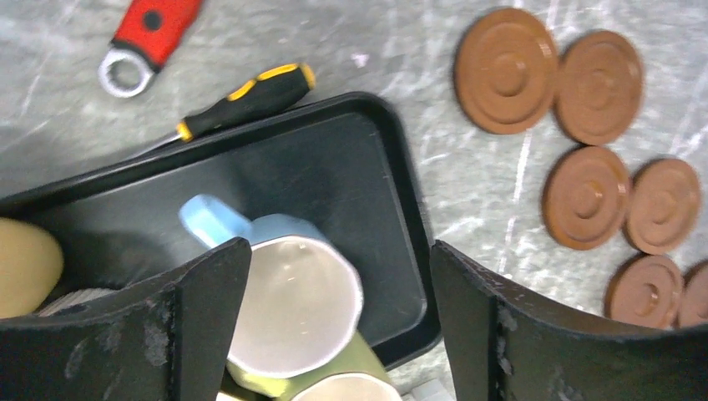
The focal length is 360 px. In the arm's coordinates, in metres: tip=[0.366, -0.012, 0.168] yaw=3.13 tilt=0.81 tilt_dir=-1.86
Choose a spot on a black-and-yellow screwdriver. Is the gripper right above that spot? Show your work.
Black-and-yellow screwdriver: at (274, 91)
Where the gripper would land: (294, 202)
Offset right in the picture ~ -0.018 m
Offset up in the picture ~ 0.084 m
Picture right, in the arm's axes = (cos(yaw), sin(yaw)) = (cos(3.13), sin(3.13)) = (-1.000, 0.012)
Picture up, in the arm's axes = (-sin(yaw), cos(yaw)) = (-0.012, -1.000)
Move = offset right * picture right + offset up * picture up = -0.018 * (-1.000, 0.012) + 0.084 * (-0.012, -1.000) = (0.017, -0.084) m
New position = tip + move = (0.366, -0.012) + (0.017, -0.084) = (0.383, -0.096) m
Distance to move = sqrt(0.017**2 + (-0.084)**2) = 0.086 m
Lined up (within 0.02 m)? 0.086 >= 0.02, so no
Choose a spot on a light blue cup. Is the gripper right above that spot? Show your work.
Light blue cup: at (303, 340)
Where the gripper would land: (294, 202)
Offset right in the picture ~ -0.006 m (measured parallel to the ground, though from here the point appears right of the landing spot)
Offset up in the picture ~ -0.073 m
Picture right, in the arm's axes = (cos(yaw), sin(yaw)) = (cos(3.13), sin(3.13)) = (-1.000, 0.012)
Picture up, in the arm's axes = (-sin(yaw), cos(yaw)) = (-0.012, -1.000)
Move = offset right * picture right + offset up * picture up = -0.006 * (-1.000, 0.012) + (-0.073) * (-0.012, -1.000) = (0.007, 0.073) m
New position = tip + move = (0.366, -0.012) + (0.007, 0.073) = (0.373, 0.061) m
Distance to move = sqrt(0.007**2 + 0.073**2) = 0.073 m
Lined up (within 0.02 m)? 0.073 >= 0.02, so no
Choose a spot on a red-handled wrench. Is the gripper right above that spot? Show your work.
Red-handled wrench: at (155, 22)
Where the gripper would land: (294, 202)
Offset right in the picture ~ -0.095 m
Offset up in the picture ~ 0.127 m
Picture right, in the arm's axes = (cos(yaw), sin(yaw)) = (cos(3.13), sin(3.13)) = (-1.000, 0.012)
Picture up, in the arm's axes = (-sin(yaw), cos(yaw)) = (-0.012, -1.000)
Move = offset right * picture right + offset up * picture up = -0.095 * (-1.000, 0.012) + 0.127 * (-0.012, -1.000) = (0.093, -0.128) m
New position = tip + move = (0.366, -0.012) + (0.093, -0.128) = (0.459, -0.140) m
Distance to move = sqrt(0.093**2 + (-0.128)**2) = 0.158 m
Lined up (within 0.02 m)? 0.158 >= 0.02, so no
